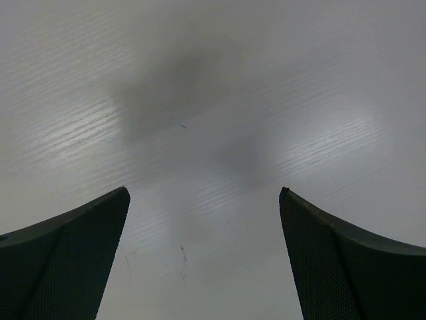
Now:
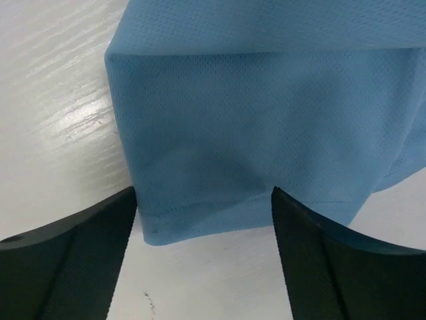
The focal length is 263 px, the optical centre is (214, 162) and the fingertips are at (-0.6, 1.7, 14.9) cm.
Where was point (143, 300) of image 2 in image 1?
[179, 253]
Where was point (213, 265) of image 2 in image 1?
[235, 224]
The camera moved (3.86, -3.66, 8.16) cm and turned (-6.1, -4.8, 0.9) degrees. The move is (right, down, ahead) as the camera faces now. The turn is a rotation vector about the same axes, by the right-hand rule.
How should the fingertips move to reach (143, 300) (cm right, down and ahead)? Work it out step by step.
In image 1: (179, 253)
Lens distortion: small
Corrected for the turn = (179, 253) rotated by (6.1, 4.8, -0.9) degrees = (203, 222)
Parallax in y = 222 - 300 = -78 px
Pixels from centre = 222 - 162 = 60 px
Depth = (focal length * move down - pixels from centre * move ahead) / parallax = (263 * (-3.66) - 60 * 8.16) / (-78) = (-962.58 - 489.6) / (-78) = -1452.18 / (-78) = 18.6 cm
Right of the camera: about -5.1 cm
Down from the camera: about 9.9 cm
From the fingertips = (right, down, depth) - fingertips = (-5.1, 9.9, 18.6) - (-0.6, 1.7, 14.9) = (-4.5, 8.2, 3.7) cm
Between the fingers? no
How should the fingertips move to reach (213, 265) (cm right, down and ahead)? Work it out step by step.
In image 1: (235, 224)
Lens distortion: small
Corrected for the turn = (235, 224) rotated by (6.1, 4.8, -0.9) degrees = (258, 195)
Parallax in y = 195 - 265 = -70 px
Pixels from centre = 195 - 162 = 33 px
Depth = (focal length * move down - pixels from centre * move ahead) / parallax = (263 * (-3.66) - 33 * 8.16) / (-70) = (-962.58 - 269.28) / (-70) = -1231.86 / (-70) = 17.6 cm
Right of the camera = (x - centre x) * depth / focal length = (213 - 214) * 17.6 / 263 = -0.1 cm
Down from the camera = (y - centre y) * depth / focal length = (265 - 162) * 17.6 / 263 = 6.9 cm
From the fingertips = (right, down, depth) - fingertips = (-0.1, 6.9, 17.6) - (-0.6, 1.7, 14.9) = (0.5, 5.2, 2.7) cm
Between the fingers? no
